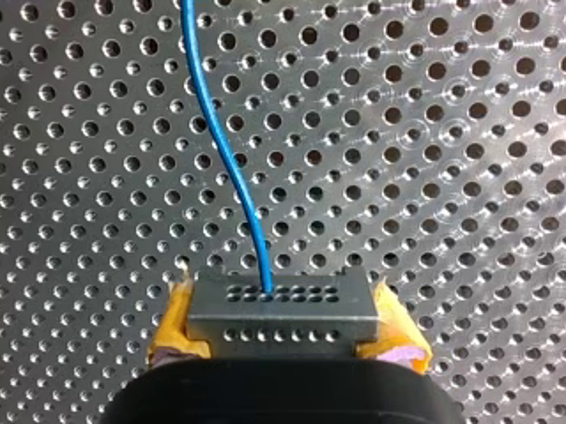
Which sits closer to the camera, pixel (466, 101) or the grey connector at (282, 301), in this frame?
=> grey connector at (282, 301)
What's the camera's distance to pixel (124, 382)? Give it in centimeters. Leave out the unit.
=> 35.0
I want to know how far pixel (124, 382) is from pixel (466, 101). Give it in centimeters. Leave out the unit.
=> 27.1
